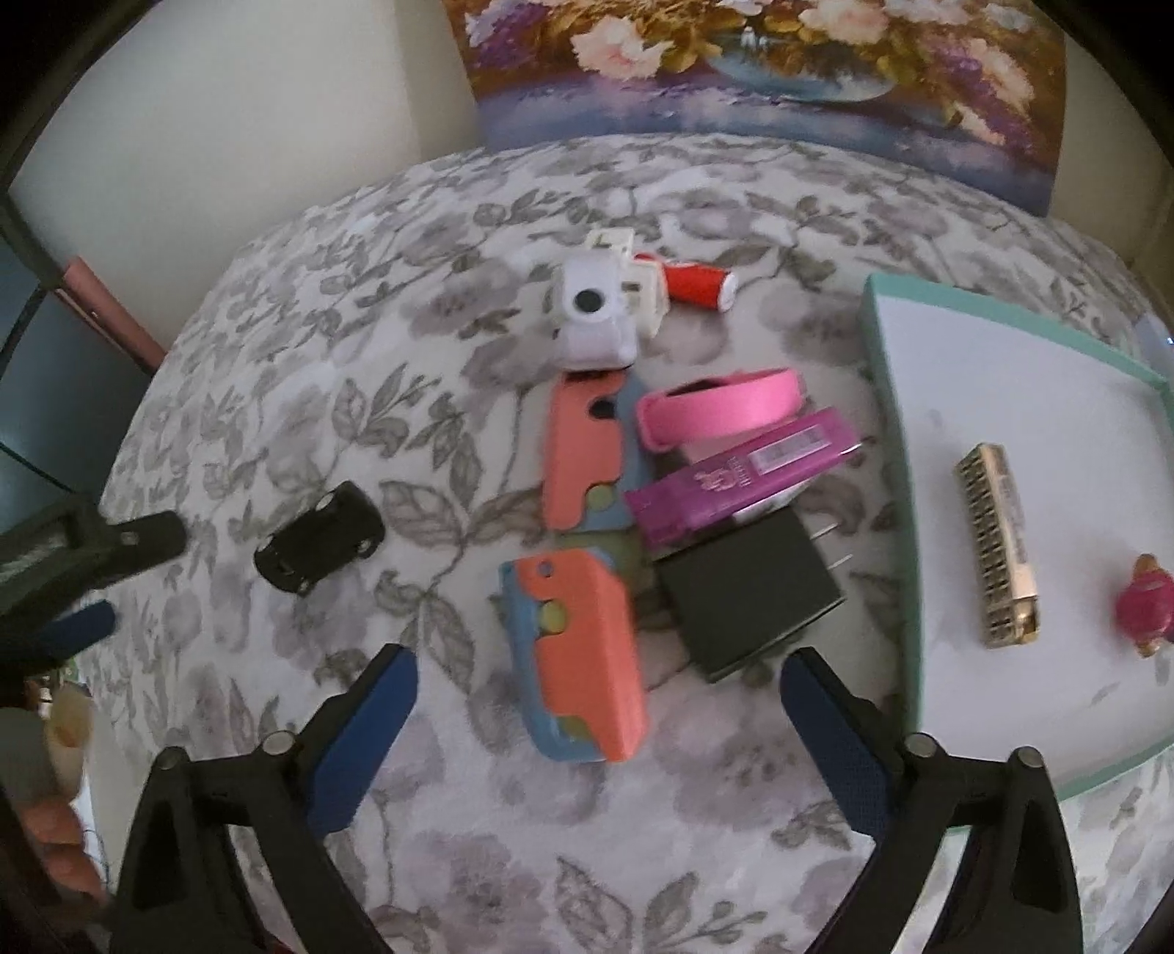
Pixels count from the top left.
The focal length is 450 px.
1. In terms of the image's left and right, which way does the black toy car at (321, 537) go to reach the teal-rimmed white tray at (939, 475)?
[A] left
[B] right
[B]
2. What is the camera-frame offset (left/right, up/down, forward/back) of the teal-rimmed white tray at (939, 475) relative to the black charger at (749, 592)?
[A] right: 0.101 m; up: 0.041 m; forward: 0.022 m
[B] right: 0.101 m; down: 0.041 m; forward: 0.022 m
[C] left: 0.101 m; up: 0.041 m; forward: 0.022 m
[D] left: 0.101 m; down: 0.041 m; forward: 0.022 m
[A]
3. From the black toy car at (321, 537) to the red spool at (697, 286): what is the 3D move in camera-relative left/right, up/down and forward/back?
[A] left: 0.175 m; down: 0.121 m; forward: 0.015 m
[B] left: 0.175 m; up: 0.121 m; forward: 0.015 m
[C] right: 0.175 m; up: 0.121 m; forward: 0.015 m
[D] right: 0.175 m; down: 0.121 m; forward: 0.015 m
[C]
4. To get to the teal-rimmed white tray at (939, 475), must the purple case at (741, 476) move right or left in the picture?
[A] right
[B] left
[A]
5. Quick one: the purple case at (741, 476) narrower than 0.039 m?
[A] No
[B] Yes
[B]
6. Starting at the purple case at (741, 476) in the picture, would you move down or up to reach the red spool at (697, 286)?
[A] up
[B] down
[A]
